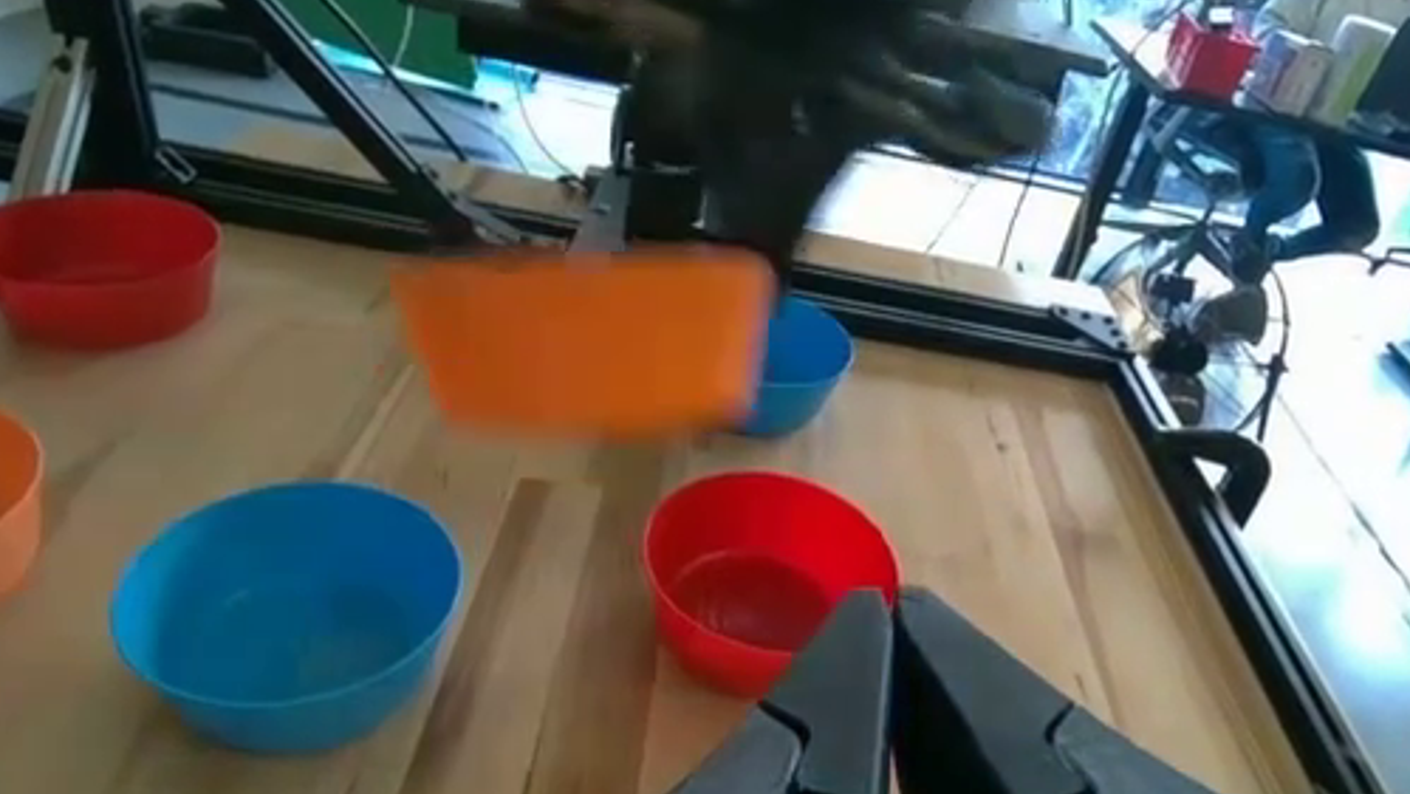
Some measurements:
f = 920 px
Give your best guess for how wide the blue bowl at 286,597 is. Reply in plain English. The span of the blue bowl at 286,597 from edge to edge is 11.9 cm.
